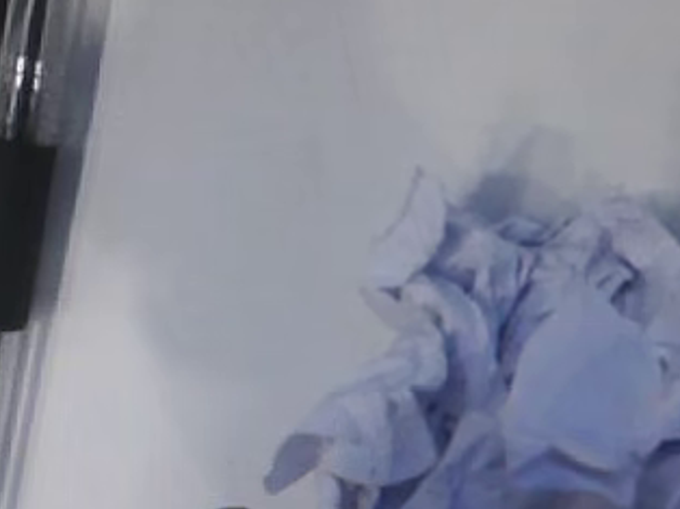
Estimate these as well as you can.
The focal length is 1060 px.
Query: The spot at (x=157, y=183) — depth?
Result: 17.7 centimetres
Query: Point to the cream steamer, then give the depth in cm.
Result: I can't see the cream steamer here.
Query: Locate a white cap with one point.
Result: The camera can't see the white cap from here.
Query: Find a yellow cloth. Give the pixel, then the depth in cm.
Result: I don't see any yellow cloth in this image.
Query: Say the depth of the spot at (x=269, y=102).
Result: 17.2 centimetres
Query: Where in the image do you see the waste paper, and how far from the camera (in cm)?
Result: (x=525, y=484), 12.1 centimetres
